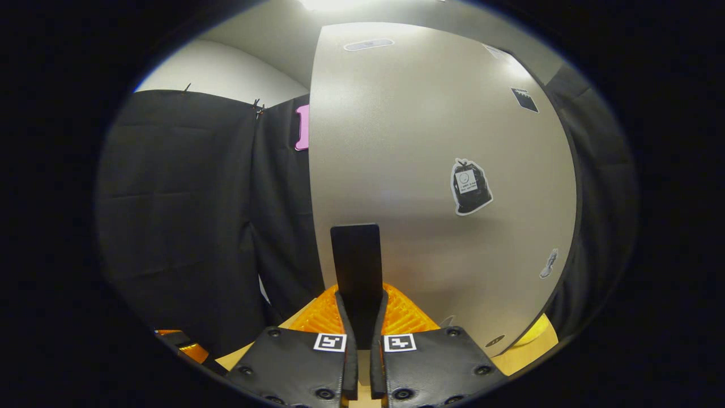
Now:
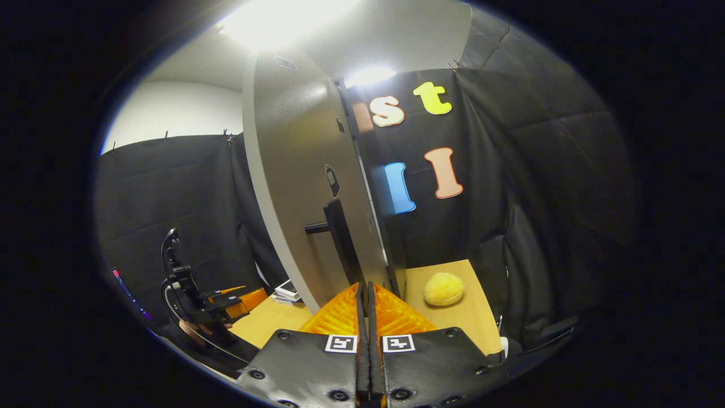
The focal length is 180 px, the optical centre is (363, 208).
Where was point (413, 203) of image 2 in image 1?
hidden
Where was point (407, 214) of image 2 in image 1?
hidden
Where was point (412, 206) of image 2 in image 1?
hidden
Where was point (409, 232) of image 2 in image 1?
hidden
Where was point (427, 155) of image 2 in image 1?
hidden
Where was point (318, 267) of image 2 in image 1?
moved
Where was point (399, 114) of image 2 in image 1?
hidden
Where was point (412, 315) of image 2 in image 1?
on the gripper
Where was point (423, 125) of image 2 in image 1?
hidden
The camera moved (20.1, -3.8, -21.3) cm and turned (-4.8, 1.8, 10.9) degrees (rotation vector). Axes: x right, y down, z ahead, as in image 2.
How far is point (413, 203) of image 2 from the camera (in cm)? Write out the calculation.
Match in image 1: hidden, so can't triangulate
Depth by eye: about 93.8 cm
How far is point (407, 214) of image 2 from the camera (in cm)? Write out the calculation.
Match in image 1: hidden, so can't triangulate
Depth by eye: about 97.6 cm
